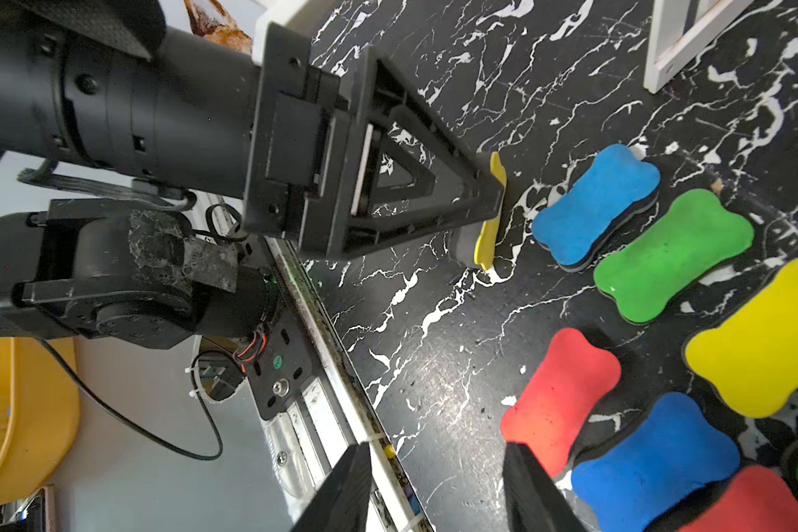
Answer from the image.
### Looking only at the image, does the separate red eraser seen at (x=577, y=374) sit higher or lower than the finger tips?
higher

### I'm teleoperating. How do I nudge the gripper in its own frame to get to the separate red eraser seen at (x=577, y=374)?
right 7.4 centimeters, down 4.4 centimeters and forward 7.9 centimeters

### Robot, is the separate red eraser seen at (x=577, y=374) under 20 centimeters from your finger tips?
yes

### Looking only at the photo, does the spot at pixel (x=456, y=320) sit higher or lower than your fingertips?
higher

